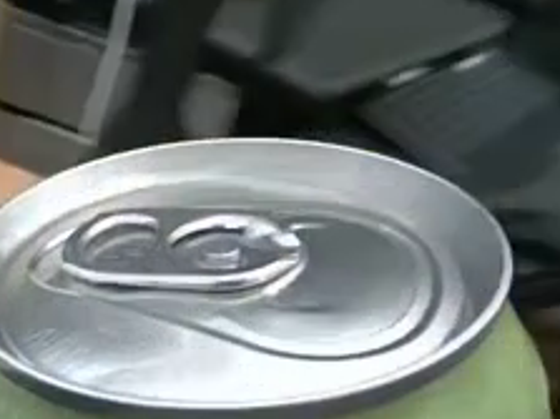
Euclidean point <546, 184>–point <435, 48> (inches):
9.1
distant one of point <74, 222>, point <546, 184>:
point <546, 184>
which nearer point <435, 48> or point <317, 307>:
point <317, 307>
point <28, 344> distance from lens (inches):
2.8
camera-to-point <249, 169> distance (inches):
3.9
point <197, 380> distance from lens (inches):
2.7
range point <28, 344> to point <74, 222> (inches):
0.8
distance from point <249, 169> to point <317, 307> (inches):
1.0
